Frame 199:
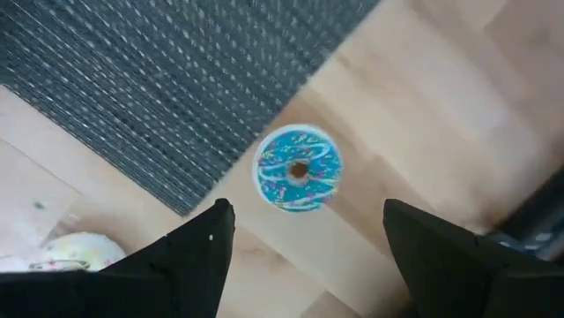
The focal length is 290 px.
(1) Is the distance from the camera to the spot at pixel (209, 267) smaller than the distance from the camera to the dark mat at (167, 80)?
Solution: Yes
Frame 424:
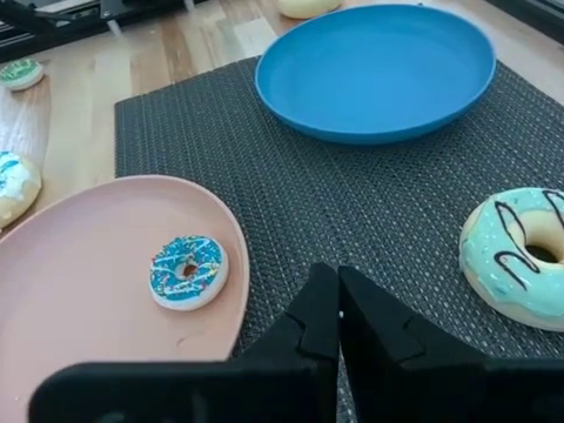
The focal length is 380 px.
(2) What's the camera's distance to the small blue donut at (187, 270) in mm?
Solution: 233 mm
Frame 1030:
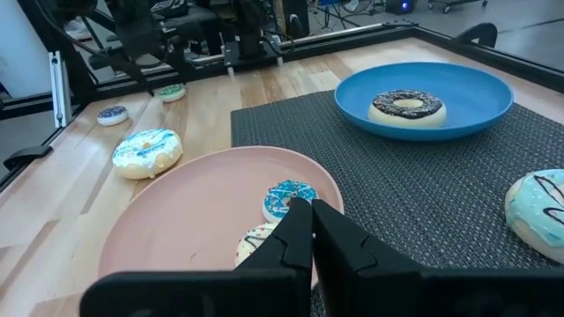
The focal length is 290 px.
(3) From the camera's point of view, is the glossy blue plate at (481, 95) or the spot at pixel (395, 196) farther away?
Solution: The glossy blue plate at (481, 95)
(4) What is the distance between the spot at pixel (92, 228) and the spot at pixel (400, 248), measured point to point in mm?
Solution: 287 mm
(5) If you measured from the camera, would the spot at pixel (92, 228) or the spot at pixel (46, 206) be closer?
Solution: The spot at pixel (92, 228)
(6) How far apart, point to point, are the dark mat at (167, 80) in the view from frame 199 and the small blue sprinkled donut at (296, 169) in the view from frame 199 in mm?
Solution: 81 mm
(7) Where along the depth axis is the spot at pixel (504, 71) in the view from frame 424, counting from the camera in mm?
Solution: 330 mm
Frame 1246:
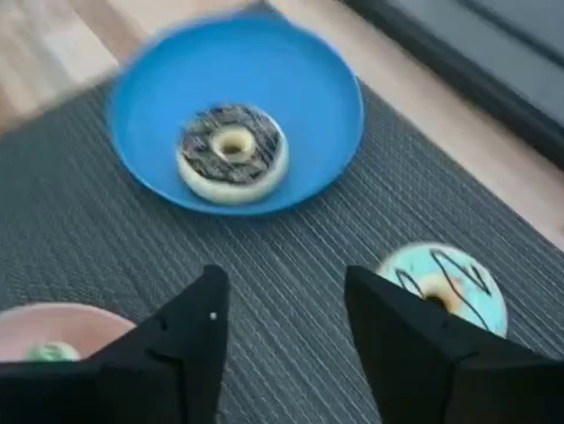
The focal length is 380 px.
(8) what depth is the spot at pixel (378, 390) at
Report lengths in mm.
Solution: 87 mm
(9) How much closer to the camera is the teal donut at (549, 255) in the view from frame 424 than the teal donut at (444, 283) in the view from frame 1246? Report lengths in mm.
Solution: 46 mm
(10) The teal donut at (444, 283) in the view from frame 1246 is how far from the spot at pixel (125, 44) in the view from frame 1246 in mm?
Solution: 350 mm
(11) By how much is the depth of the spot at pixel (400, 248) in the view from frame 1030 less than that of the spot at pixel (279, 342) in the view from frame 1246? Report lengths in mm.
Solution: 37 mm
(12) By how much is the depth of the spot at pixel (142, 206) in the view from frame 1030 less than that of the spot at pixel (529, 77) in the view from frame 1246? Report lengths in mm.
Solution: 97 mm
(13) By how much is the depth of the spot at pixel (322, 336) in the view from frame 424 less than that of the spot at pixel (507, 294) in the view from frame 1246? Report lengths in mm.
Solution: 212 mm
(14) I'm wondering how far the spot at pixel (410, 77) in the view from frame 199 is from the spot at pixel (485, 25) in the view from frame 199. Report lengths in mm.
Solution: 47 mm
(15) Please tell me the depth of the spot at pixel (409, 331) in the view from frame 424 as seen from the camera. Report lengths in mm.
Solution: 65 mm
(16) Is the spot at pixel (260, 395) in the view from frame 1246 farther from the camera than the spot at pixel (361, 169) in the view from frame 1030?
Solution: No
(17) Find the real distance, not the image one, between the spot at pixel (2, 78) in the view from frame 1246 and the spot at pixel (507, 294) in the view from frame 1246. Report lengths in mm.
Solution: 459 mm
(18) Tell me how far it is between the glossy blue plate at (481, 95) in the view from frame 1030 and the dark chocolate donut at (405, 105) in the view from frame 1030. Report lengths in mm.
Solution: 112 mm
